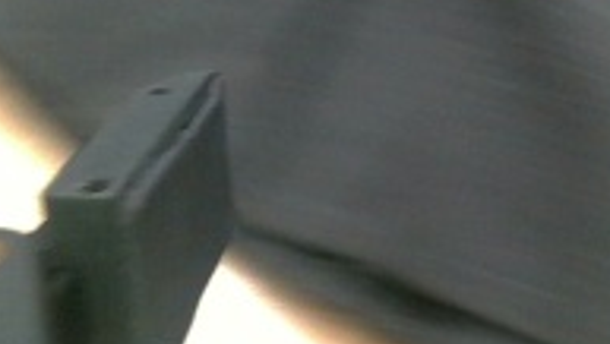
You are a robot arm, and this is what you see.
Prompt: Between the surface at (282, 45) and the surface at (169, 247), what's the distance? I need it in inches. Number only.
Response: 6.1

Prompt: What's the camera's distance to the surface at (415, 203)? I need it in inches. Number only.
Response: 8.1

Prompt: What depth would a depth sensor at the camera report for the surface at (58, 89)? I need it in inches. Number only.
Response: 8.8

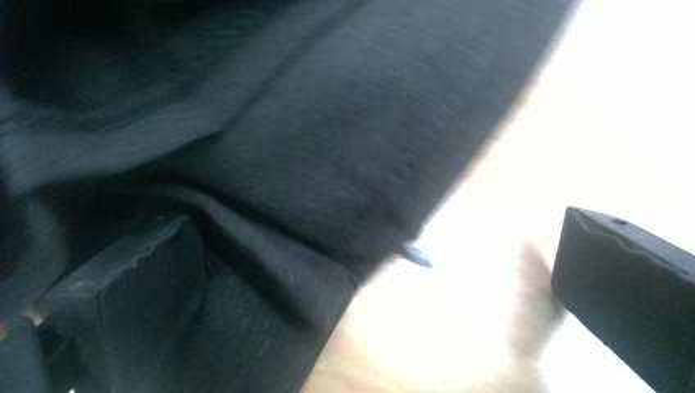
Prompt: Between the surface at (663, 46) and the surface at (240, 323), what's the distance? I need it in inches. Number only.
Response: 6.7

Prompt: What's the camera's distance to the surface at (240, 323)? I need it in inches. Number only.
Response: 3.4

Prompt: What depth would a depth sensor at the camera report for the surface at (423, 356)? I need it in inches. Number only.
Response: 3.8

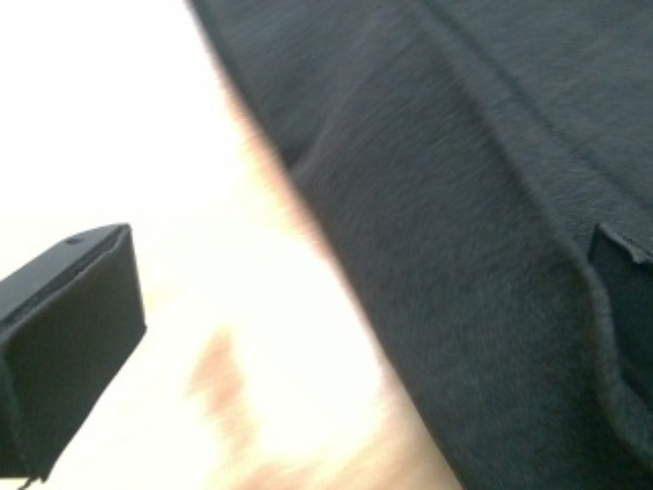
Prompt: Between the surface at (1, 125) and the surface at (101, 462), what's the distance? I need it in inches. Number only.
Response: 5.2

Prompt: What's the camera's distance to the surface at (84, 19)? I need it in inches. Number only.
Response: 7.5

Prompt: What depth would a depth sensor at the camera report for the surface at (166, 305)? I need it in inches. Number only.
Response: 5.2

